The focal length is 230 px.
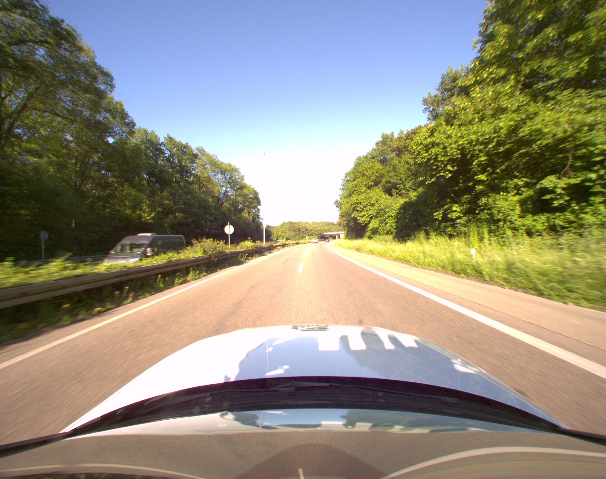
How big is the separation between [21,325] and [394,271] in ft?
37.0

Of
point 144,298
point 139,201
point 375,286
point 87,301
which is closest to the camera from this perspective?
point 87,301

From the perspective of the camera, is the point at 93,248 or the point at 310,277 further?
the point at 93,248

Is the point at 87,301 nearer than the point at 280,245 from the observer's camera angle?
Yes

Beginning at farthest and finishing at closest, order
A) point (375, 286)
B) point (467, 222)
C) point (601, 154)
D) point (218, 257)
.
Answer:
1. point (467, 222)
2. point (218, 257)
3. point (601, 154)
4. point (375, 286)

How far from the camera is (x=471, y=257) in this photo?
382 inches

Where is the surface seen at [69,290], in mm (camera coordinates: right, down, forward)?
(-4916, 1061, 4696)

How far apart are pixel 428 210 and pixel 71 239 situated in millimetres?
33040

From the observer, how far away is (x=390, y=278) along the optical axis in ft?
29.3

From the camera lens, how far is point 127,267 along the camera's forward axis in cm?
634

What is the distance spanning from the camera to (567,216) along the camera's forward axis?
9167 millimetres

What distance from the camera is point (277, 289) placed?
277 inches

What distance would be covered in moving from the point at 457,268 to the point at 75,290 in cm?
1232

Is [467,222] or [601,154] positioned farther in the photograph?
[467,222]

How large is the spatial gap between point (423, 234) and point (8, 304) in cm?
2076

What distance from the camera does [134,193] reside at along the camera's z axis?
30.6 meters

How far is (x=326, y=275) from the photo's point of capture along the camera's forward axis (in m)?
9.68

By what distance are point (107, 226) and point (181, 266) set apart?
24602 millimetres

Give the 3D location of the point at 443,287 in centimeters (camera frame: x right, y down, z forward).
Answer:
(431, 153, 718)

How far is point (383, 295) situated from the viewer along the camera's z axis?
618cm

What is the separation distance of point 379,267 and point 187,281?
938 centimetres

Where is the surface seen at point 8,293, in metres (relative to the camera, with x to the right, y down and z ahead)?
(-4.88, 0.89, 3.70)

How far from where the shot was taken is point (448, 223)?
16503 mm
